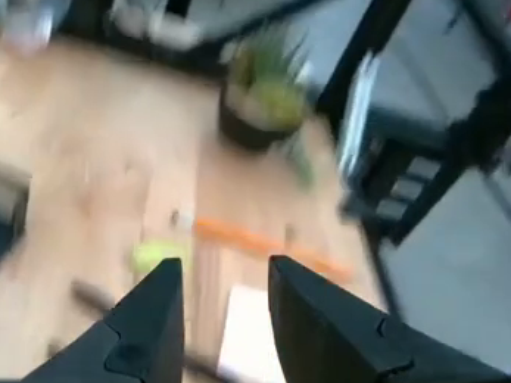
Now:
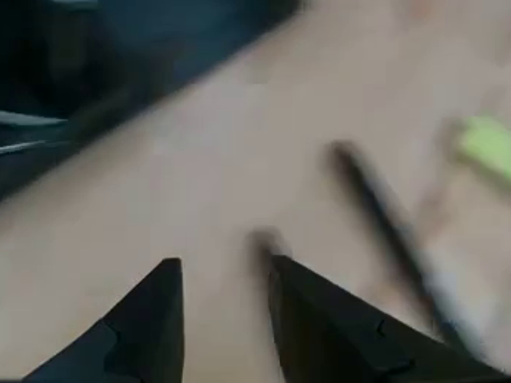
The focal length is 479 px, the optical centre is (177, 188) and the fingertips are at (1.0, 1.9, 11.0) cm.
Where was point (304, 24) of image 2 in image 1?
[27, 239]
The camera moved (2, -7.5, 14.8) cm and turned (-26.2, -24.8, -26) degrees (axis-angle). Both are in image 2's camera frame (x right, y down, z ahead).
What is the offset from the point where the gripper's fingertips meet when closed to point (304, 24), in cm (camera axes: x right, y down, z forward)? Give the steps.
Match in image 1: (27, 239)
Lens distortion: small
Corrected for the turn = (27, 239) rotated by (26.2, 24.8, 26) degrees = (278, -8)
Shift in y = -8 - 24 = -32 px
Pixels from centre = -8 - 188 = -196 px
Depth = (focal length * move down - pixels from centre * move ahead) / shift = (479 * (-7.5) - (-196) * 14.8) / (-32) = (-3592.5 - (-2900.8)) / (-32) = -691.7 / (-32) = 21.6 cm
Right of the camera = (x - centre x) * depth / focal length = (304 - 177) * 21.6 / 479 = 5.7 cm
Down from the camera = (y - centre y) * depth / focal length = (24 - 188) * 21.6 / 479 = -7.4 cm
Offset = (right, down, depth) - fingertips = (5.7, -7.4, 21.6) - (1.0, 1.9, 11.0) = (4.7, -9.3, 10.6) cm
Between the fingers? no
